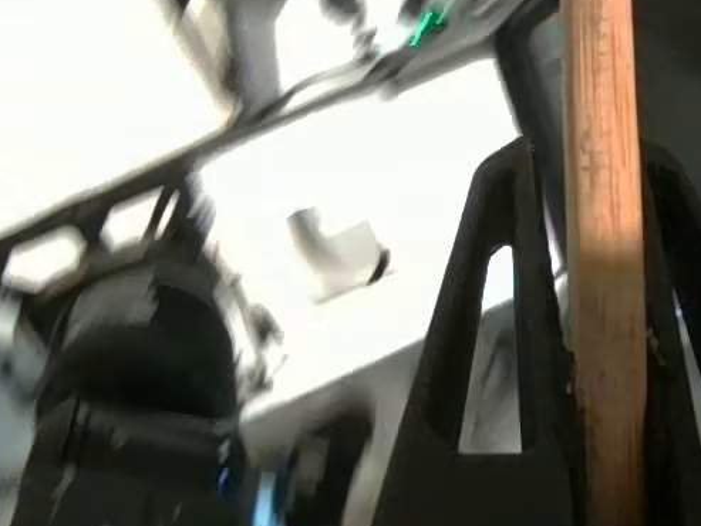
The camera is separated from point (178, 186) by 46.2 cm.
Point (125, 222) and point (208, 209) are 3.9 cm apart.
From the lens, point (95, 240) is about 46.9 cm away.
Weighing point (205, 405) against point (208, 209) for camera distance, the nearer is point (205, 405).
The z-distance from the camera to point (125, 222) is 46.6 cm.
